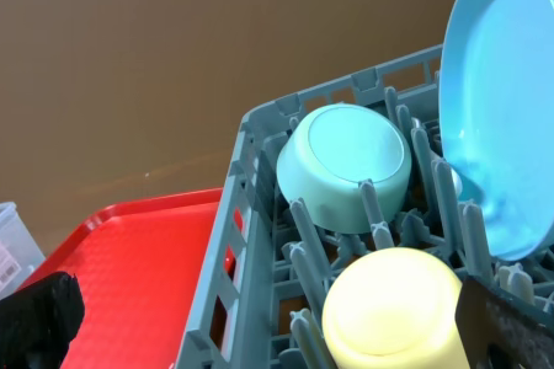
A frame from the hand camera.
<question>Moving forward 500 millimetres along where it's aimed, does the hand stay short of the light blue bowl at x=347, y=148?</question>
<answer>no</answer>
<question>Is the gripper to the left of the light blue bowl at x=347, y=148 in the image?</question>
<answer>yes</answer>
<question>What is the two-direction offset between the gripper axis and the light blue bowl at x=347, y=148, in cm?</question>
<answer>right 6.5 centimetres / down 6.4 centimetres</answer>
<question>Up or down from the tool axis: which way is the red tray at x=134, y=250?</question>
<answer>down</answer>
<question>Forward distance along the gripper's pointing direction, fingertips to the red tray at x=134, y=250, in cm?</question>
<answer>32.6 centimetres</answer>
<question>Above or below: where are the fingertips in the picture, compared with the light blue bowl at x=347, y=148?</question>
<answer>below</answer>
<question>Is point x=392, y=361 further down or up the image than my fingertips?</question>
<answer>down</answer>
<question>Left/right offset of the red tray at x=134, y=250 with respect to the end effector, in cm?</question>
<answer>left 16.6 centimetres</answer>
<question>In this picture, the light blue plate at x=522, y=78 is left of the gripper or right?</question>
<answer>right</answer>
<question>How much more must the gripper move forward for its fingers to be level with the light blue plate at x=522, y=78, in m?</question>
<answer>0.184 metres</answer>
